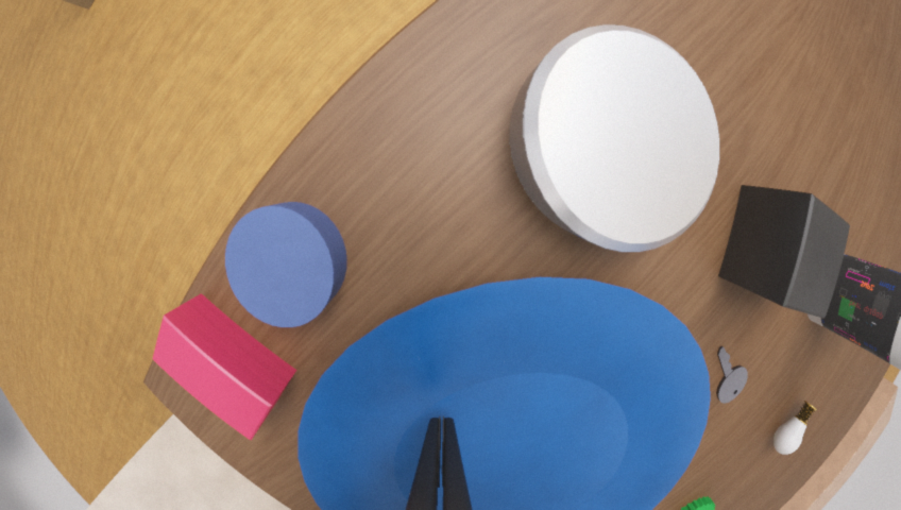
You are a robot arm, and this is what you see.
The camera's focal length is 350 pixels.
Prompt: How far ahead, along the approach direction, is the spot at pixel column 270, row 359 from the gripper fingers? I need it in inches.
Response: 0.4 in

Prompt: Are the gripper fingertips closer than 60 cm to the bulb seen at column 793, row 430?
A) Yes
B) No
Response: A

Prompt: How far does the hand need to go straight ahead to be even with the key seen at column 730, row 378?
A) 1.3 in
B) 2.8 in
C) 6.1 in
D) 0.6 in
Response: D

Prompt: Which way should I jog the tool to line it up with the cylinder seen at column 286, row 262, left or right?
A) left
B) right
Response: A

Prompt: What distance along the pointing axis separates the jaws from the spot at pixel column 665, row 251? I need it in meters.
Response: 0.019 m

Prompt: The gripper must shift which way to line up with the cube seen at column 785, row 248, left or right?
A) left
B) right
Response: B

